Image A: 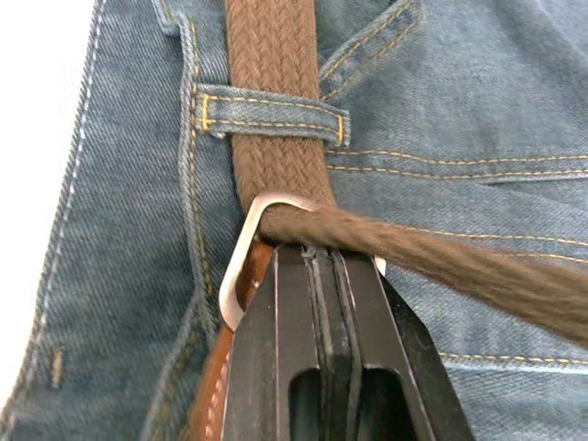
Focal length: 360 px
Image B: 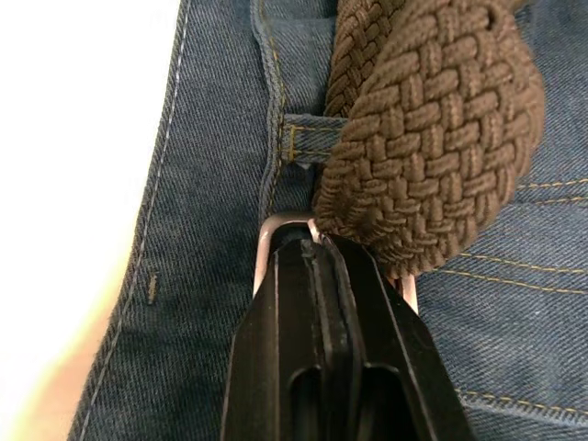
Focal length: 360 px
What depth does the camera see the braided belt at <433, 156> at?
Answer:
The depth is 6.3 cm.
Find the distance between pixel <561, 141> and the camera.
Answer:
It's 10.8 cm away.
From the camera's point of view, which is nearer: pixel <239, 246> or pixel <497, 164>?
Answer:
The nearer one is pixel <497, 164>.
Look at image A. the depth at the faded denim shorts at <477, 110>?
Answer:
13.8 cm from the camera.
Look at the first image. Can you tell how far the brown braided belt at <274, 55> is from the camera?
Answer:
I'd estimate 10.6 cm.
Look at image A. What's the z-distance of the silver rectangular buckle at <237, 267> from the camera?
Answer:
8.3 cm.
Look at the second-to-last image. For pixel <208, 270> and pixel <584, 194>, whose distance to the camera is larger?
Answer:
The farther one is pixel <584, 194>.
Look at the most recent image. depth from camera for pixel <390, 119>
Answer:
Pixel <390, 119> sits about 6.4 cm away.
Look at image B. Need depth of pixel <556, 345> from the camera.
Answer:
Looks like 9.1 cm.
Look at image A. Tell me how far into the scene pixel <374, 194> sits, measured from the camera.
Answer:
Pixel <374, 194> sits about 11.0 cm away.
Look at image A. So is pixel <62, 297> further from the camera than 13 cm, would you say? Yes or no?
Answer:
no
